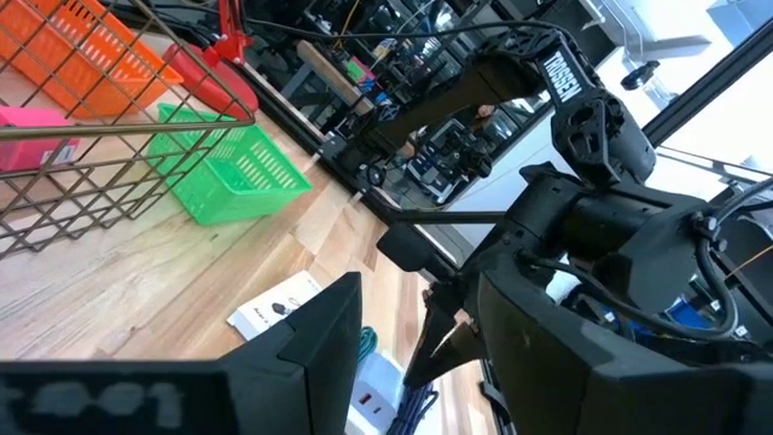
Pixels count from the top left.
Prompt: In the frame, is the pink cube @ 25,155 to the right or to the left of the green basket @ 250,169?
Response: left

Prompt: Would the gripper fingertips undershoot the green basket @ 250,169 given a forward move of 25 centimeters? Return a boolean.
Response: True

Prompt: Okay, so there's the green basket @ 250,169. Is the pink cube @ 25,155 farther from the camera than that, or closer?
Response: closer

